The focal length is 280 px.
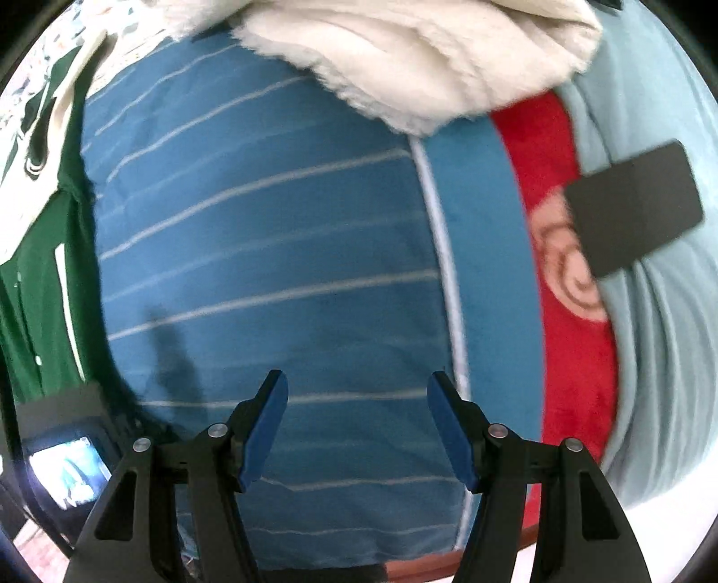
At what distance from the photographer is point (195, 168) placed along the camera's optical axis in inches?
6.43

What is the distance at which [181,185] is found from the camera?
0.166 metres

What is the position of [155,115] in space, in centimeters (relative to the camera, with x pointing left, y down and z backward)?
(18.4, -17.2, -15.5)

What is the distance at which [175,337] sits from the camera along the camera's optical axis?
0.183 m

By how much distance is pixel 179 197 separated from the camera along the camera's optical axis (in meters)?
0.168

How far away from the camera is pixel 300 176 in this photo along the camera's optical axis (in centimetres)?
15.9

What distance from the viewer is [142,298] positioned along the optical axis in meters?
0.183

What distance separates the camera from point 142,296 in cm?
18.2

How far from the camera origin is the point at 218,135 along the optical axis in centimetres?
15.8

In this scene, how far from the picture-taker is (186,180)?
165 millimetres
